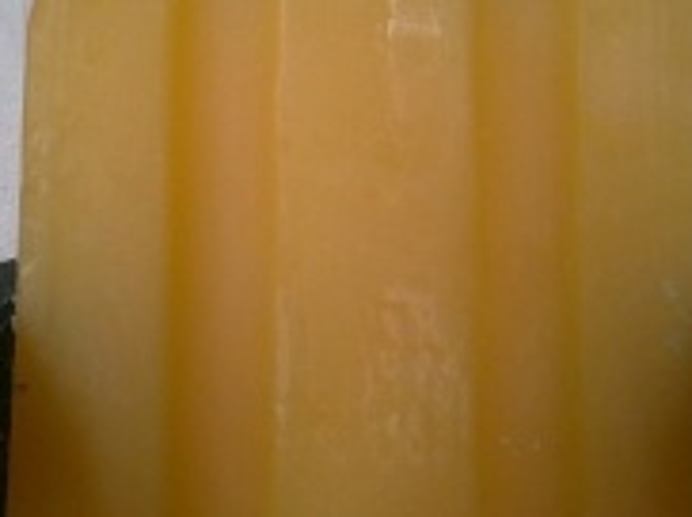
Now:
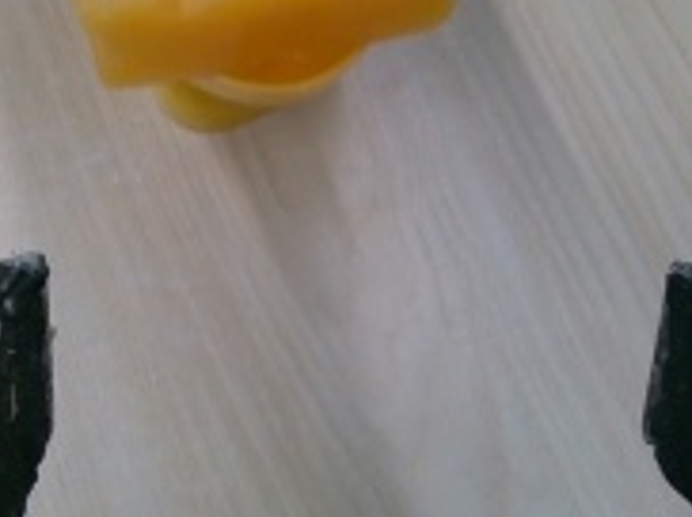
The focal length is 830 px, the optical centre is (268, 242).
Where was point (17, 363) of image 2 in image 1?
on the gripper
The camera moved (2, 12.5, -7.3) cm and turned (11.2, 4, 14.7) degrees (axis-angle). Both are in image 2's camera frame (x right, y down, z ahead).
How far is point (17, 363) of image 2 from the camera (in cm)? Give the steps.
Same point in image 1: it moves with the camera, so can't triangulate
Depth ≈ 8.7 cm
